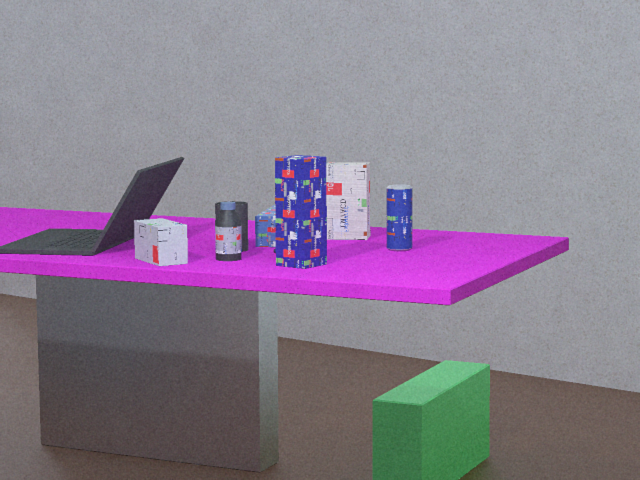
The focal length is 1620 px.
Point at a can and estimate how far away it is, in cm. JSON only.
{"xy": [399, 217], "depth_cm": 332.9}
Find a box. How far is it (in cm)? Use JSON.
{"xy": [161, 242], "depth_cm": 316.1}
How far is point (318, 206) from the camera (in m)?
3.137
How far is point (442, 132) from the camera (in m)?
6.485
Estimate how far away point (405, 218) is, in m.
3.332
